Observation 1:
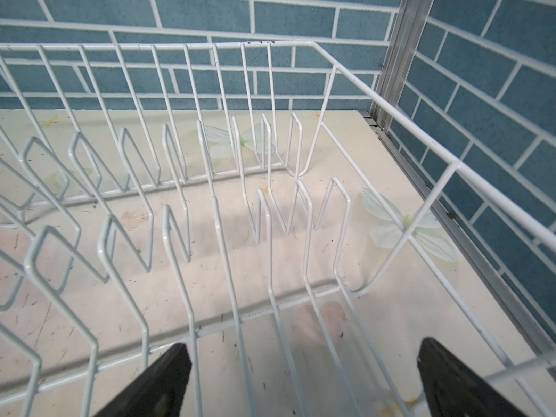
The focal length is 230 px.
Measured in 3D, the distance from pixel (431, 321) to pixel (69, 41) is 52.1 centimeters.
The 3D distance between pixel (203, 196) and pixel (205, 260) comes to 7.6 centimeters.
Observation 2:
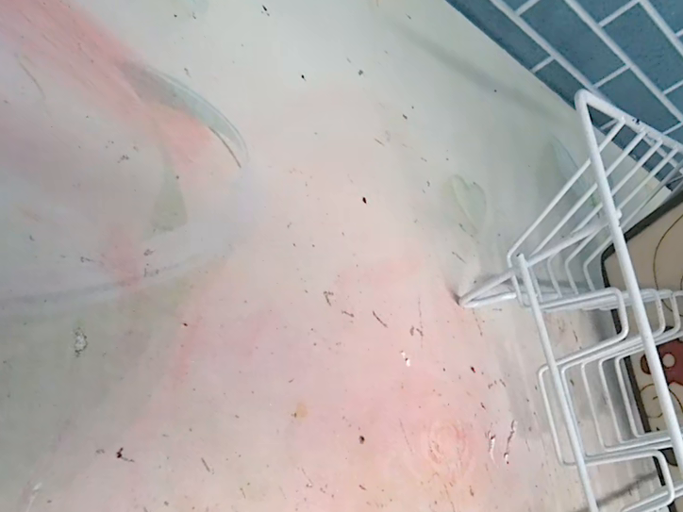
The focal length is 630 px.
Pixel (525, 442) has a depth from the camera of 35.6 centimeters.
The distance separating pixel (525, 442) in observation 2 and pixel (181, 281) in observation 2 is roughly 21.5 centimeters.
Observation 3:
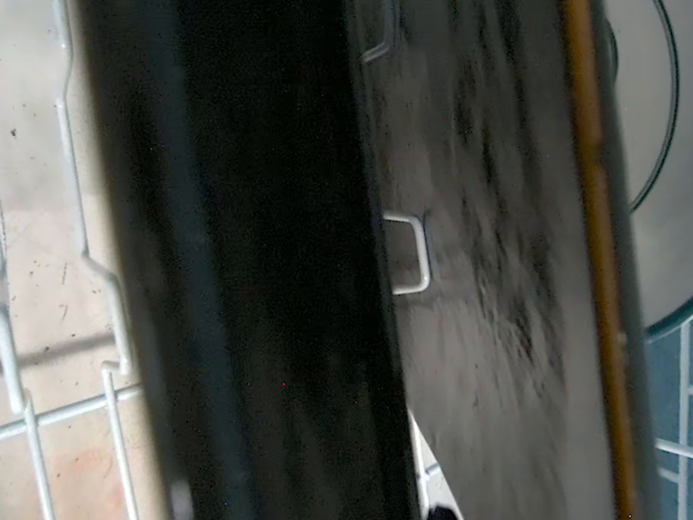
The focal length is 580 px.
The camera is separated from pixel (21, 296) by 22.7 centimeters.
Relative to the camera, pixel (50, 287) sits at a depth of 23.1 centimeters.
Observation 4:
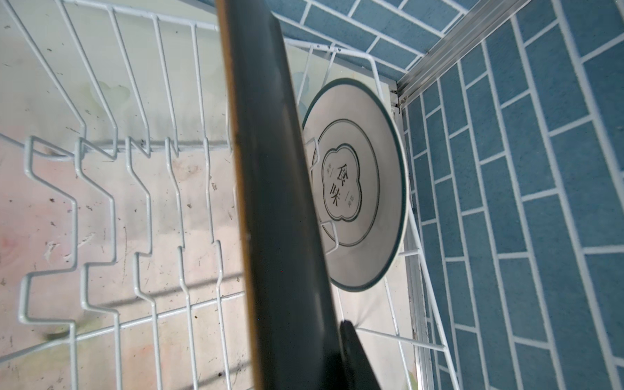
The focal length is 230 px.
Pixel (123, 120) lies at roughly 25.6 centimeters from the camera.
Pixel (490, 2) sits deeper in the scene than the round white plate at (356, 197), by 11.8 centimeters.
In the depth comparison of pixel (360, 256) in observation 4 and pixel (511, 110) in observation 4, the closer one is pixel (360, 256) in observation 4.
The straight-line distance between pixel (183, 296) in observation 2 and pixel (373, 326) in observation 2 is 9.4 centimeters.
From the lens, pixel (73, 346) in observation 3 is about 23.7 centimeters away.
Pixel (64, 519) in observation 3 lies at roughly 24.0 centimeters from the camera.
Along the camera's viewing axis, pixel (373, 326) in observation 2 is 31.3 centimeters out.
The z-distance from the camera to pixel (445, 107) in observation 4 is 41.1 centimeters.
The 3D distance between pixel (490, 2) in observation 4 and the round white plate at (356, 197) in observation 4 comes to 35.6 centimeters.
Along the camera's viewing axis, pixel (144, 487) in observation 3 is 25.2 centimeters out.
